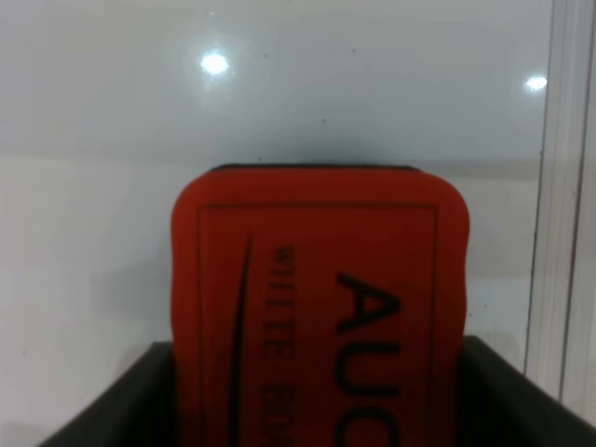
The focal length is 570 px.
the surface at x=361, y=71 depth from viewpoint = 15.4 centimeters
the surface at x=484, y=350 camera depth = 12.0 centimeters
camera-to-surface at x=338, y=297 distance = 11.6 centimeters
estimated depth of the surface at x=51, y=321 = 15.9 centimeters
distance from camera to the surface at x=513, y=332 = 17.0 centimeters
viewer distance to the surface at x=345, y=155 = 15.8 centimeters
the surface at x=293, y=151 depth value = 15.6 centimeters
